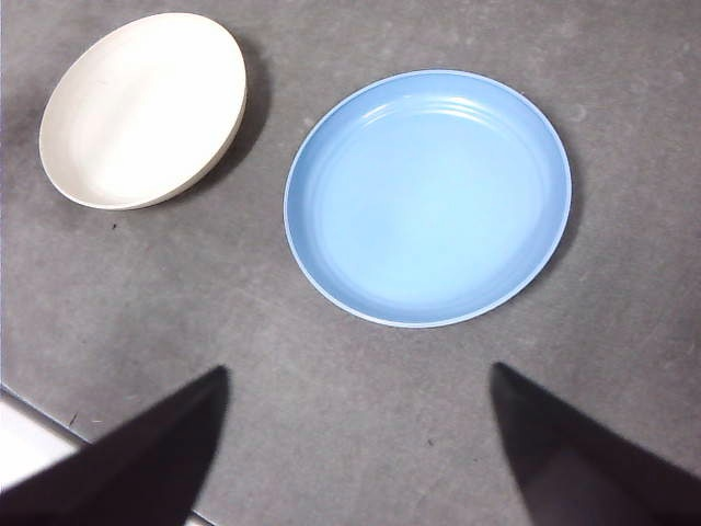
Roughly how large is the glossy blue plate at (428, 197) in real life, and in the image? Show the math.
Physical size ~ 19.9 cm
Edge pixels: (284, 198), (571, 198)
Size in pixels = 571 - 284 = 287 px
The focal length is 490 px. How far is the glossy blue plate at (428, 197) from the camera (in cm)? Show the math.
Depth = focal length * physical size / size in pixels = 490 * 19.9 / 287 = 34.0 cm
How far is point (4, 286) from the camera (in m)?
0.431
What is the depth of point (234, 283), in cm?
38.3
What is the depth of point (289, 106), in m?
0.430
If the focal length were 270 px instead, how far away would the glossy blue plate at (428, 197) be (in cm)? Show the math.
Depth = focal length * physical size / size in pixels = 270 * 19.9 / 287 = 18.7 cm
